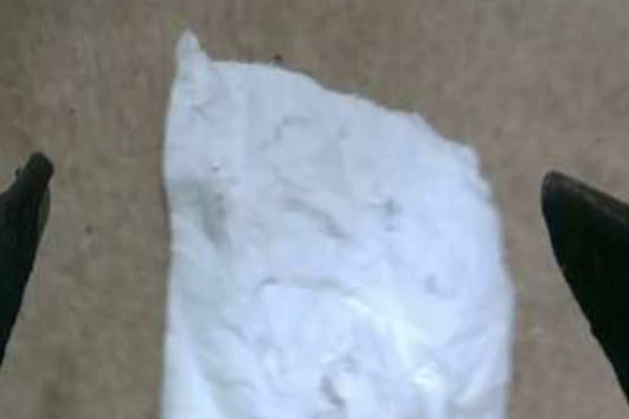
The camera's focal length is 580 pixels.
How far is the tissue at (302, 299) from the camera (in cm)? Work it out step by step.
Real size ≈ 11.6 cm
Opposite edges: (166, 299), (514, 299)
Size in the image = 514 - 166 = 348 px
Depth = focal length * real size / size in the image = 580 * 11.6 / 348 = 19.3 cm
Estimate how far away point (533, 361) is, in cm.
19.5
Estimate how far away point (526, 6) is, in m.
0.280
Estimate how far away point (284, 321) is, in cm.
17.5
